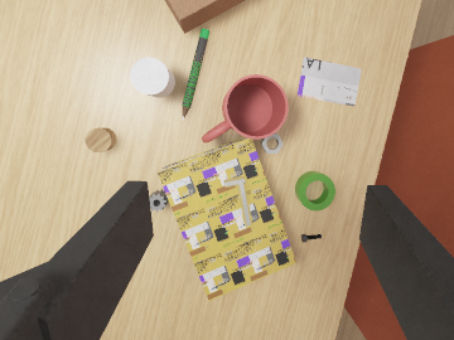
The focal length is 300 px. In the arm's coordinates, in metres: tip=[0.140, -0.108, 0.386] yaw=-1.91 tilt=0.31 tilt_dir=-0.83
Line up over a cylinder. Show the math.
Cylinder: pixel (151, 77)
Spot straight below the gripper: (224, 140)
Offset right in the picture: about -0.082 m
Offset up in the picture: about 0.074 m
Picture right, in the arm's axes = (cos(yaw), sin(yaw)) = (cos(-1.91), sin(-1.91)) = (-0.333, -0.943)
Picture up, in the arm's axes = (-sin(yaw), cos(yaw)) = (0.943, -0.333)
Move = offset right * picture right + offset up * picture up = -0.082 * (-0.333, -0.943) + 0.074 * (0.943, -0.333) = (0.097, 0.053) m
New position = tip + move = (0.140, -0.108) + (0.097, 0.053) = (0.237, -0.055) m
Length of the move = sqrt(0.097^2 + 0.053^2) = 0.111 m
Lined up before moving (within 0.02 m)? 0.111 >= 0.02, so no
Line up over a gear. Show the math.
Gear: pixel (157, 203)
Spot straight below the gripper: (224, 140)
Offset right in the picture: about -0.085 m
Offset up in the picture: about -0.080 m
Picture right, in the arm's axes = (cos(yaw), sin(yaw)) = (cos(-1.91), sin(-1.91)) = (-0.333, -0.943)
Picture up, in the arm's axes = (-sin(yaw), cos(yaw)) = (0.943, -0.333)
Move = offset right * picture right + offset up * picture up = -0.085 * (-0.333, -0.943) + (-0.080) * (0.943, -0.333) = (-0.047, 0.107) m
New position = tip + move = (0.140, -0.108) + (-0.047, 0.107) = (0.093, -0.001) m
Length of the move = sqrt((-0.047)^2 + 0.107^2) = 0.117 m
Lined up before moving (within 0.02 m)? 0.117 >= 0.02, so no
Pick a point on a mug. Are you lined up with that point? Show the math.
Mug: pixel (252, 108)
Spot straight below the gripper: (224, 140)
Offset right in the picture: about 0.037 m
Offset up in the picture: about 0.044 m
Picture right, in the arm's axes = (cos(yaw), sin(yaw)) = (cos(-1.91), sin(-1.91)) = (-0.333, -0.943)
Picture up, in the arm's axes = (-sin(yaw), cos(yaw)) = (0.943, -0.333)
Move = offset right * picture right + offset up * picture up = 0.037 * (-0.333, -0.943) + 0.044 * (0.943, -0.333) = (0.029, -0.050) m
New position = tip + move = (0.140, -0.108) + (0.029, -0.050) = (0.169, -0.158) m
Length of the move = sqrt(0.029^2 + (-0.050)^2) = 0.058 m
Lined up (within 0.02 m)? 0.058 >= 0.02, so no
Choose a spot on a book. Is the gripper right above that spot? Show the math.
Book: pixel (221, 217)
Spot straight below the gripper: (224, 140)
Offset right in the picture: about -0.004 m
Offset up in the picture: about -0.093 m
Picture right, in the arm's axes = (cos(yaw), sin(yaw)) = (cos(-1.91), sin(-1.91)) = (-0.333, -0.943)
Picture up, in the arm's axes = (-sin(yaw), cos(yaw)) = (0.943, -0.333)
Move = offset right * picture right + offset up * picture up = -0.004 * (-0.333, -0.943) + (-0.093) * (0.943, -0.333) = (-0.086, 0.035) m
New position = tip + move = (0.140, -0.108) + (-0.086, 0.035) = (0.054, -0.073) m
Length of the move = sqrt((-0.086)^2 + 0.035^2) = 0.093 m
Lined up (within 0.02 m)? 0.093 >= 0.02, so no
